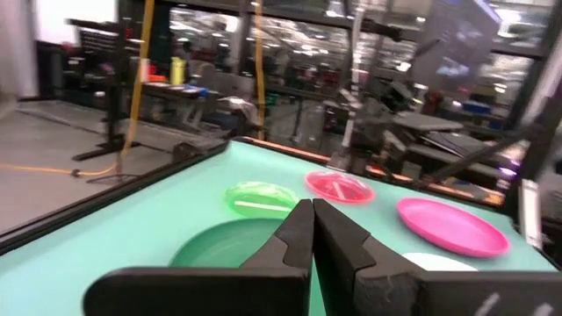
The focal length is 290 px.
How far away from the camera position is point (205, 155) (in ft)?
2.23

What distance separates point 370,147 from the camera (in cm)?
72.8

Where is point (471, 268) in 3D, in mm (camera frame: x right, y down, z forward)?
(292, 166, 436)

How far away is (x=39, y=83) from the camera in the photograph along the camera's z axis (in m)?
3.84

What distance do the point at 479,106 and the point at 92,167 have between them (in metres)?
4.07

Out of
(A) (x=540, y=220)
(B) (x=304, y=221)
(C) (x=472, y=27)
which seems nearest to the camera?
(B) (x=304, y=221)

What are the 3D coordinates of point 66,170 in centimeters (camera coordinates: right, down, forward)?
(-182.9, 8.1, 236.8)

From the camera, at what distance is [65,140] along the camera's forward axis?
2.97 m

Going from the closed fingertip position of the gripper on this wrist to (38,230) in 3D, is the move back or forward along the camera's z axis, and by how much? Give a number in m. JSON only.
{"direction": "forward", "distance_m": 0.224}

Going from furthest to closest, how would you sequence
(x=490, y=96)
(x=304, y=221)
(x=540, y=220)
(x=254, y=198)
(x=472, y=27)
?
(x=490, y=96) > (x=472, y=27) > (x=540, y=220) > (x=254, y=198) > (x=304, y=221)

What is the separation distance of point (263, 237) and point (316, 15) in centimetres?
337.8

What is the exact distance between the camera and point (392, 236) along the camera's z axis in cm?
49.0

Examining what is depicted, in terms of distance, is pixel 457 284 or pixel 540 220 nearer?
pixel 457 284

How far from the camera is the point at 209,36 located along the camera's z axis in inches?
136.02

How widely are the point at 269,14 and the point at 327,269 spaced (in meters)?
3.69

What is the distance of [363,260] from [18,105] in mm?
5031

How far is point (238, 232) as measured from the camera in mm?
409

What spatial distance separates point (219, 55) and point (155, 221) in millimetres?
3444

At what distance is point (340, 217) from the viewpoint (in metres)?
0.09

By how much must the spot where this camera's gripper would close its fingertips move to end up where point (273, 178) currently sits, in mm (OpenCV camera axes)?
(-32, 20, 532)

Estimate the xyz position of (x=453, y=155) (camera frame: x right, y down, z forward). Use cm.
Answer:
(59.1, -1.8, 98.1)

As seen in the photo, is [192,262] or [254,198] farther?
[254,198]

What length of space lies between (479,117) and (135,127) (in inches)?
166.67

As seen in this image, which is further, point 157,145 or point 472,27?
point 157,145

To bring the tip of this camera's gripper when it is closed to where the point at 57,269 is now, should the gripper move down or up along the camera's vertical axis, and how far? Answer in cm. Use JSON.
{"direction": "down", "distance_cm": 9.6}

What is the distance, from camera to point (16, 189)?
2.01 meters

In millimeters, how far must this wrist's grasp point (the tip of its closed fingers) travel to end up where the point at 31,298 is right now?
306
